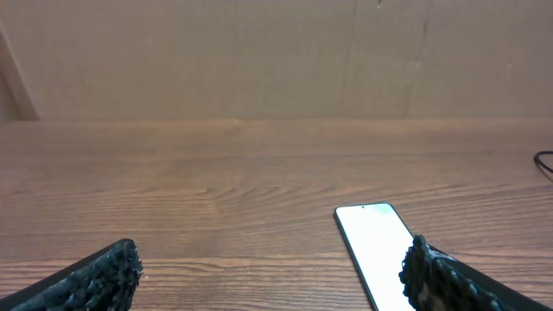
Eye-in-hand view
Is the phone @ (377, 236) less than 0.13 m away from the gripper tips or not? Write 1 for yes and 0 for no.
0
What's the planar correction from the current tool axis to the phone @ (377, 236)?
right: 0.114 m; down: 0.150 m
